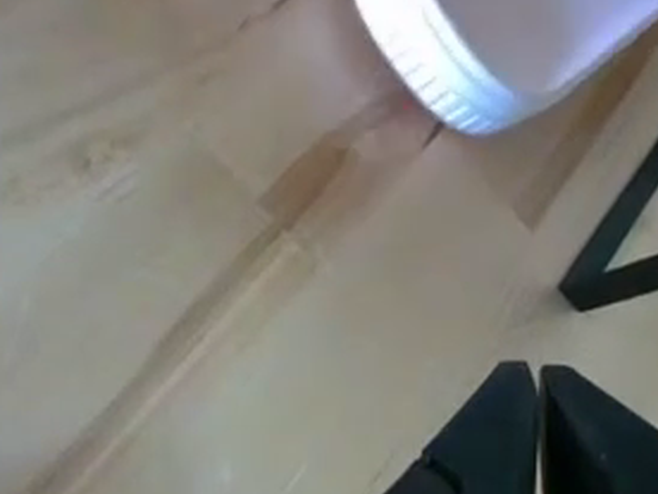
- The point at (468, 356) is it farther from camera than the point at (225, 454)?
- yes
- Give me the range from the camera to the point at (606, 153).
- I'd estimate 10.5 inches.
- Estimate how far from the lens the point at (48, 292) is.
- 6.7 inches, roughly.
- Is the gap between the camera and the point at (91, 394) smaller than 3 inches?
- no
